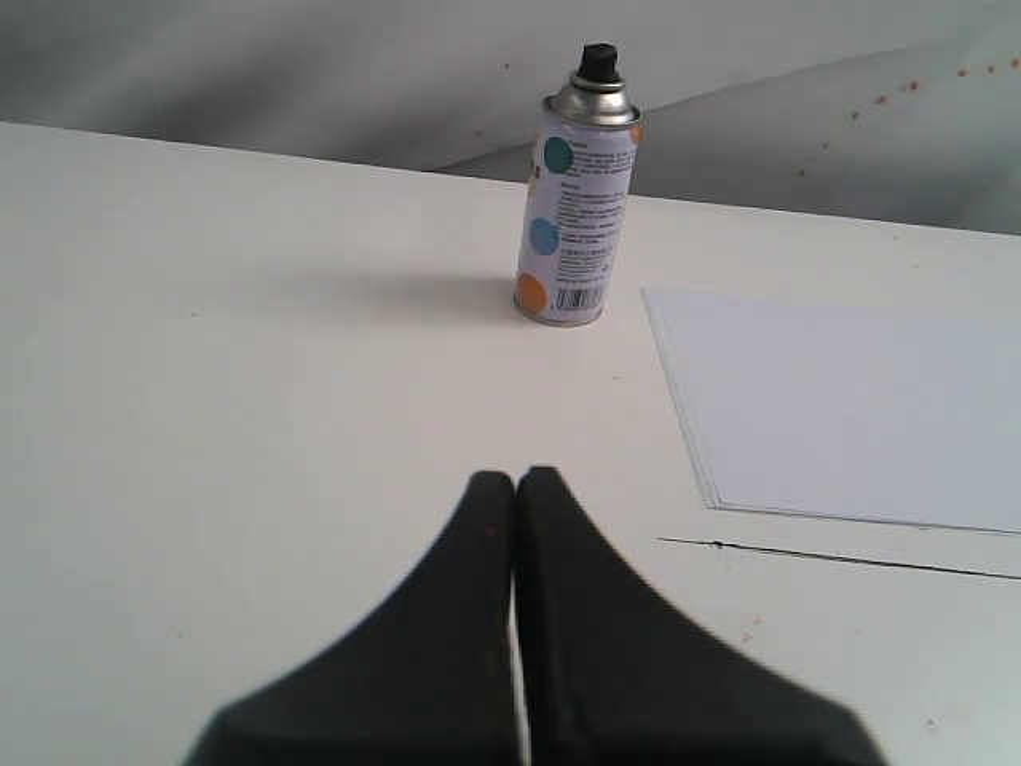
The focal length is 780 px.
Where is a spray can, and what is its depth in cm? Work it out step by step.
Position in the image: (591, 134)
Opposite edges: (550, 322), (607, 44)
Apparent size = √((607 − 550)² + (322 − 44)²) = 284 px
Physical size ≈ 16.9 cm
Distance from the camera = focal length × physical size ÷ apparent size = 780 × 16.9 ÷ 284 = 46.4 cm
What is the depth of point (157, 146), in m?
0.676
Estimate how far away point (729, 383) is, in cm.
47.1
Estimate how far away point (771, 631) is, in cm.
32.3
